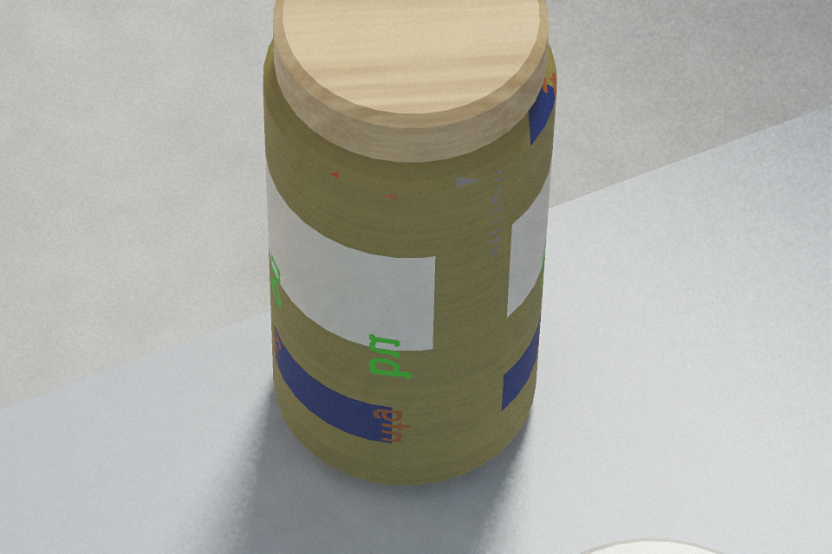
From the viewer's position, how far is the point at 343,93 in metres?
0.700

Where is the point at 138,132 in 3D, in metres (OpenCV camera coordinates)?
(-0.068, -0.035, 0.865)

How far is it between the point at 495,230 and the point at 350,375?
0.186 ft

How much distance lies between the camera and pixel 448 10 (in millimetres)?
713

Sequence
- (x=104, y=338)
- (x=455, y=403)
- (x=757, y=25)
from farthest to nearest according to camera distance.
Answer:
(x=757, y=25), (x=104, y=338), (x=455, y=403)

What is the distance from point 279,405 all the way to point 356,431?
0.031 meters

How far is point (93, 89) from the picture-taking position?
873 millimetres

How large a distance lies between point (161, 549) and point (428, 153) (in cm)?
13.7

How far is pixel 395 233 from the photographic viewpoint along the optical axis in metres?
0.722

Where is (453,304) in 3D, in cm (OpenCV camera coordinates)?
(0.8, 0.6, 74.4)

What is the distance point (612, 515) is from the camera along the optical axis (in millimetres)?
801

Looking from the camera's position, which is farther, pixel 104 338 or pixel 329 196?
pixel 104 338

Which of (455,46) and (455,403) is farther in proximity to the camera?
(455,403)

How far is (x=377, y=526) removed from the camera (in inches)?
31.43

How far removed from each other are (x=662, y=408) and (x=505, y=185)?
0.116 m

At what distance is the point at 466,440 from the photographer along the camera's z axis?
789 millimetres

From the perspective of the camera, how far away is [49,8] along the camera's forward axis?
0.889 metres

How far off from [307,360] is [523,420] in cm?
6.0

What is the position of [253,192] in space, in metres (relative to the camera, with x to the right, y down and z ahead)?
(-0.039, -0.020, 0.855)

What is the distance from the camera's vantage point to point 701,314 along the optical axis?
2.737ft

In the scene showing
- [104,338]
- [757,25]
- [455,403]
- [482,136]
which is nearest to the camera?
[482,136]

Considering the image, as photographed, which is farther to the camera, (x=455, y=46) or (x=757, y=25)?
(x=757, y=25)

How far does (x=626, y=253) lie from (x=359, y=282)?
0.404 feet
